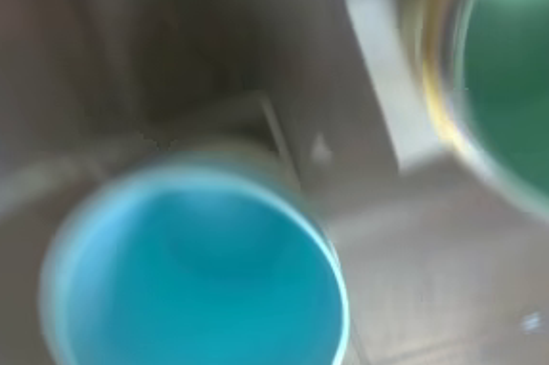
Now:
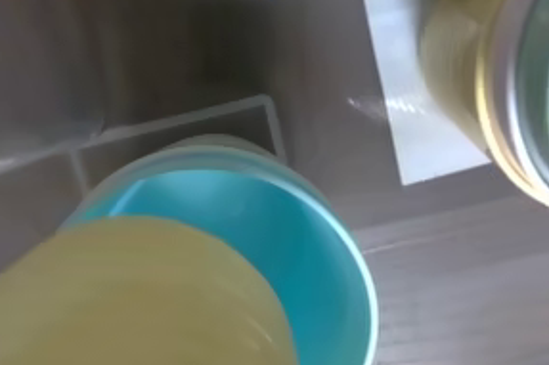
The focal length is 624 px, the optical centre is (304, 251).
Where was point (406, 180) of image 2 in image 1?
[402, 162]
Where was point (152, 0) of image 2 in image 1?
[144, 16]
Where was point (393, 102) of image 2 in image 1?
[380, 85]
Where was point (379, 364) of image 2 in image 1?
[399, 335]
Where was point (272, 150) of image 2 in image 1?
[270, 140]
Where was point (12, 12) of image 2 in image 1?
[21, 43]
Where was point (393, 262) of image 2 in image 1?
[401, 237]
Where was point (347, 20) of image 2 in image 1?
[328, 10]
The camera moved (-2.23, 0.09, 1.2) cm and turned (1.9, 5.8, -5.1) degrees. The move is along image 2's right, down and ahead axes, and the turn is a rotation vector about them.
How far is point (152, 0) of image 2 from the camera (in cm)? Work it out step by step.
Match in image 1: (144, 16)
Lens distortion: small
With the camera's turn undone = (144, 16) rotated by (-1.9, -5.8, 5.1) degrees = (99, 16)
Disparity in x = 99 - 152 = -53 px
Pixels from centre = 99 - 304 = -205 px
Depth = (focal length * move right - pixels from centre * move ahead) / disparity = (624 * (-2.23) - (-205) * 1.2) / (-53) = (-1391.52 - (-246)) / (-53) = -1145.52 / (-53) = 21.6 cm
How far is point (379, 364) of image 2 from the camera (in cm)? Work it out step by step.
Match in image 1: (399, 335)
Lens distortion: small
With the camera's turn undone = (399, 335) rotated by (-1.9, -5.8, 5.1) degrees = (327, 361)
Disparity in x = 327 - 379 = -52 px
Pixels from centre = 327 - 304 = 23 px
Depth = (focal length * move right - pixels from centre * move ahead) / disparity = (624 * (-2.23) - 23 * 1.2) / (-52) = (-1391.52 - 27.6) / (-52) = -1419.12 / (-52) = 27.3 cm
